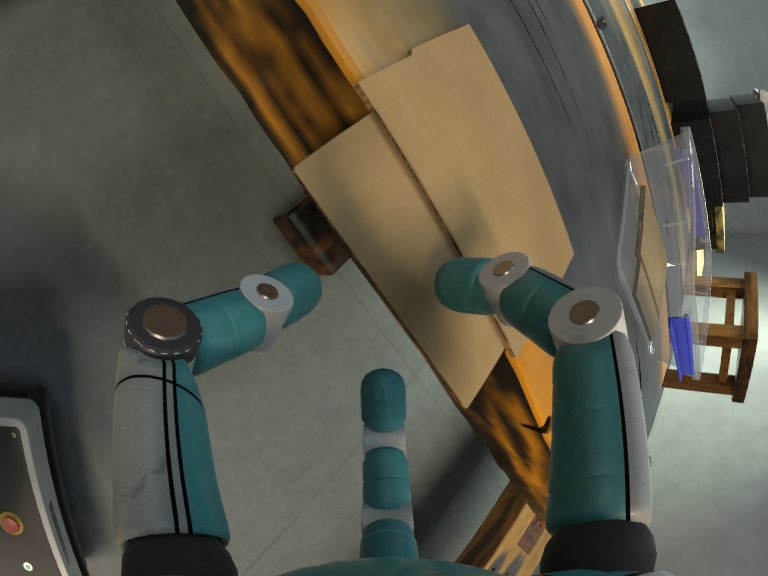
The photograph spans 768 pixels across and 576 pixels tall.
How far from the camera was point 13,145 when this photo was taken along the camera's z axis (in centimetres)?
47.2

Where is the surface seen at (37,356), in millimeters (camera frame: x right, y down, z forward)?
(-712, 141, 536)

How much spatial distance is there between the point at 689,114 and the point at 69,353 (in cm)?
139.7

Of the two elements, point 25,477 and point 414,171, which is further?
point 25,477

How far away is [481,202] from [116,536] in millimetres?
163

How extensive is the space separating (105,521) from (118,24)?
1.167 meters

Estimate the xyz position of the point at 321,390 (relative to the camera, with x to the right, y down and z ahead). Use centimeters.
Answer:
(-16.5, 27.0, 96.3)

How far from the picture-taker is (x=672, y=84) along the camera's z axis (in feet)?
1.706

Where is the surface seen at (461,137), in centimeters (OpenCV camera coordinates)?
(3.3, -6.4, 14.9)

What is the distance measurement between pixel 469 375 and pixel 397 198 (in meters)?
0.082

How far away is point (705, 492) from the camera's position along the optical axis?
2.461 m

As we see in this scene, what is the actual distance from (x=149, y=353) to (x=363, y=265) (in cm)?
7.4

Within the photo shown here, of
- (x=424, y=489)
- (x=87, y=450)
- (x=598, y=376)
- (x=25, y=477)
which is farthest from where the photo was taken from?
(x=424, y=489)

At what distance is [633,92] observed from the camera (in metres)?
0.365

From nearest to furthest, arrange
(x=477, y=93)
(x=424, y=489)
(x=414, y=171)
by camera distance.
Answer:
(x=414, y=171) < (x=477, y=93) < (x=424, y=489)

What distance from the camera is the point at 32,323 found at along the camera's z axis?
530 mm

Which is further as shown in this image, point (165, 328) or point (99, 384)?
point (99, 384)

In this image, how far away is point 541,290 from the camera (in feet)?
0.287

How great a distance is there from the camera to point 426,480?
1226 mm

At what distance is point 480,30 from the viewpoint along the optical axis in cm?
16.4

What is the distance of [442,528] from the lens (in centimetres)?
130.4

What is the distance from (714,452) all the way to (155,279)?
486.4 cm

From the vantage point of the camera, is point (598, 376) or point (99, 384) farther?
point (99, 384)
